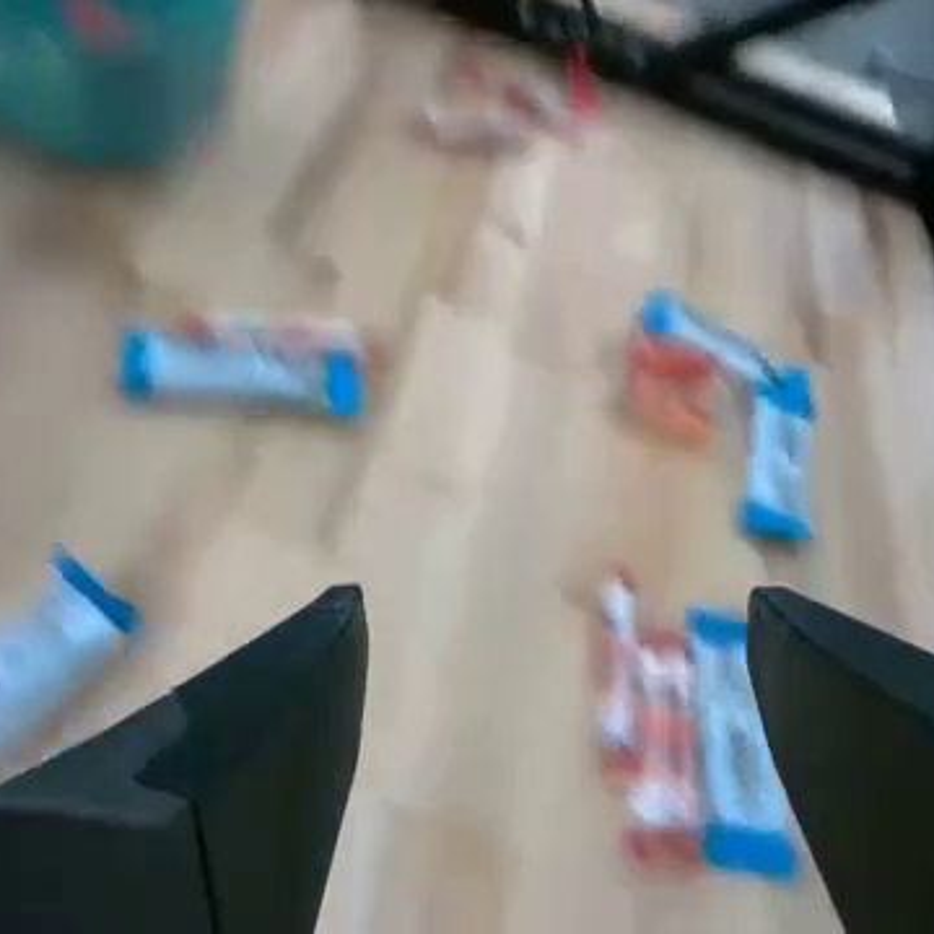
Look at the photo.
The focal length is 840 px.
end-effector offset to the teal bin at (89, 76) (centimetres; use signs: + is right and up and forward) ... [-17.3, +9.2, +28.0]
